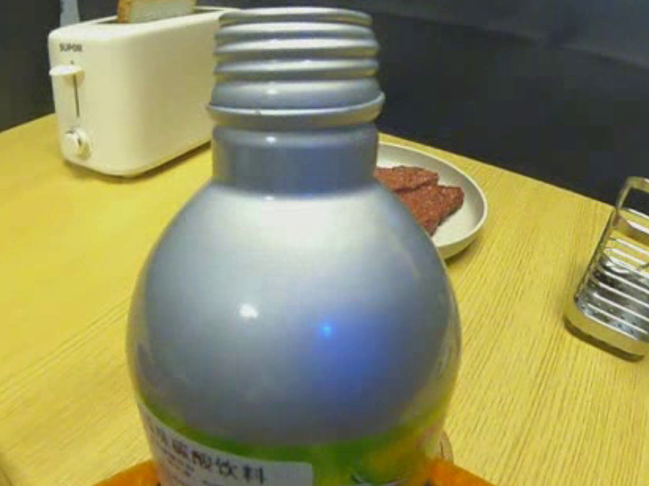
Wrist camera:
How far does the camera sit from the point at (104, 137)? I need it in inches. Number only. -> 17.4
Camera-to-point at (325, 268) range? I need it in inches. Number only. -> 3.0
Based on this photo, what's the distance between the silver bottle at (295, 302) and the white toaster at (128, 92)? I need it in inches. Number only. -> 17.0
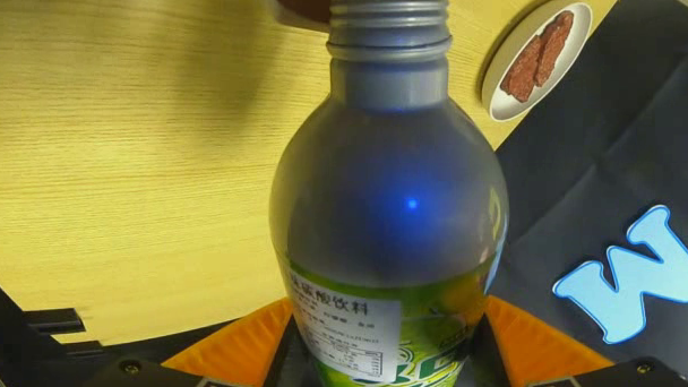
How far does the camera sit from the bottle at (390, 203)? I need it in inches. Number only. -> 3.0
Camera-to-table at (88, 157) range? I need it in inches. Number only. -> 9.1
Based on this photo, what's the distance between the point at (452, 311) and the point at (242, 58)? I need it in inches. Number only. -> 8.8
